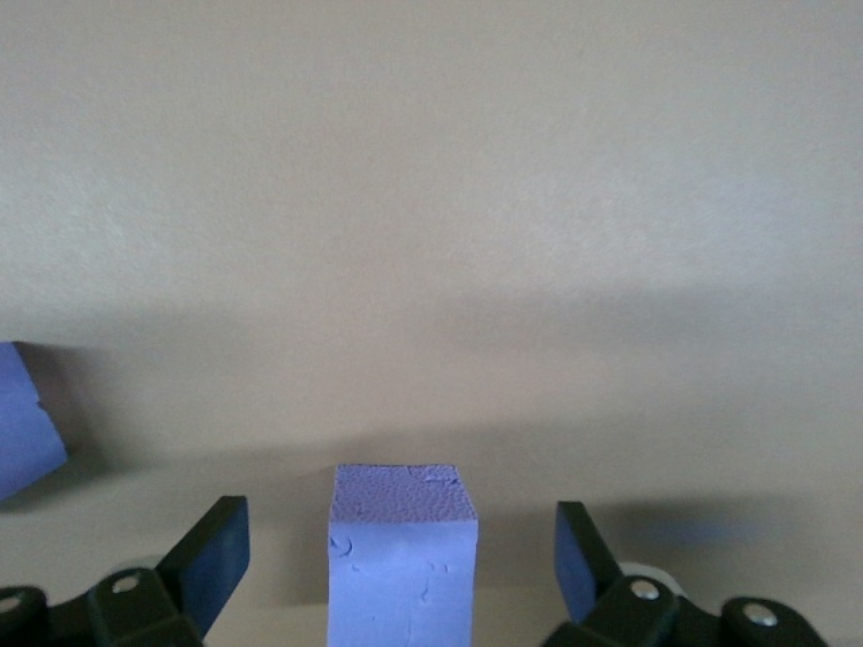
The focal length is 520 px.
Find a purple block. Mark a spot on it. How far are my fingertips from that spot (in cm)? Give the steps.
Where the fingertips would meet: at (402, 526), depth ≈ 16.4 cm
Purple block: at (402, 553), depth ≈ 20.3 cm
Forward = object depth − fingertip depth = 20.3 − 16.4 = 3.9 cm
Right of the fingertips ≈ -0.3 cm
Down from the fingertips ≈ 2.5 cm
Distance = √(forward² + right² + down²) = √(3.9² + (-0.3)² + 2.5²) = 4.6 cm
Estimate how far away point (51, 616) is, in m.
0.101
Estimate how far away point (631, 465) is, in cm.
28.2
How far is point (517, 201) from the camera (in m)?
0.258
